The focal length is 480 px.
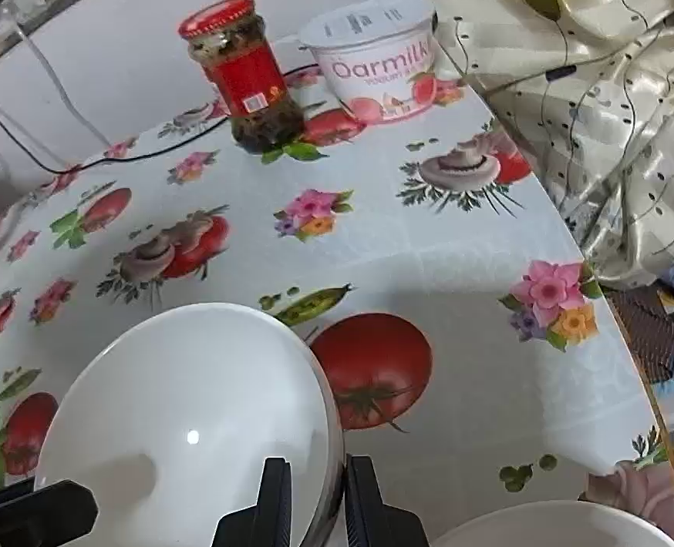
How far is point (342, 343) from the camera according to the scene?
9.71 inches

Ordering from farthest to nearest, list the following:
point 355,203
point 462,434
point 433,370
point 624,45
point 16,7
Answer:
point 16,7
point 624,45
point 355,203
point 433,370
point 462,434

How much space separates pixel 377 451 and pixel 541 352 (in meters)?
0.091

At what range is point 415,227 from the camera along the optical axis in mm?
290

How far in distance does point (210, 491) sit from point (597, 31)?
0.488m

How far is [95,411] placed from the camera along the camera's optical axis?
0.154 m

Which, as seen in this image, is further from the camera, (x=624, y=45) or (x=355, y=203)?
(x=624, y=45)

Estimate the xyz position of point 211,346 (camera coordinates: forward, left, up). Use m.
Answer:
(0.156, 0.043, -0.024)

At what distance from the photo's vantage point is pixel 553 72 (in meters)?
0.440

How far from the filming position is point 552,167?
18.24 inches

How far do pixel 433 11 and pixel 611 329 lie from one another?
27.7cm

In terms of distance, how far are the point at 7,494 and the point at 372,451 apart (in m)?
0.155

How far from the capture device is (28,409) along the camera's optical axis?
28.8 cm

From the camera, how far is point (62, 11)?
0.506m

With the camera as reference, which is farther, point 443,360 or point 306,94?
point 306,94

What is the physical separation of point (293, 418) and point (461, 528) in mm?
62

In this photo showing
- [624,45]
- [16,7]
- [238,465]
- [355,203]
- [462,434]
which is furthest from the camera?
[16,7]

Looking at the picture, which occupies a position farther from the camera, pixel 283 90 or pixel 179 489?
pixel 283 90

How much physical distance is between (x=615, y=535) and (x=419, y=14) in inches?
14.36

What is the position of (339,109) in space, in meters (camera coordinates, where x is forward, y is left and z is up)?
(0.429, -0.004, 0.155)

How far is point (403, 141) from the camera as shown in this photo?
1.187 ft

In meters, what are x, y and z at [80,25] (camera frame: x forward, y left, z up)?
(0.525, 0.341, 0.362)

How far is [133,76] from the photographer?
0.596 m
